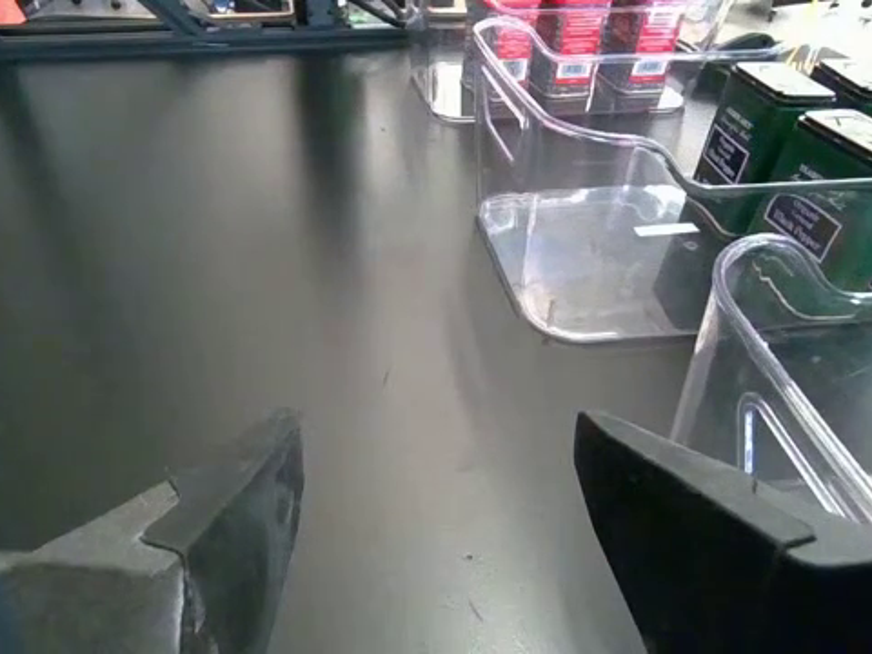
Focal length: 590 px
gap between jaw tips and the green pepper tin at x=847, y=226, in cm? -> 26.1 cm
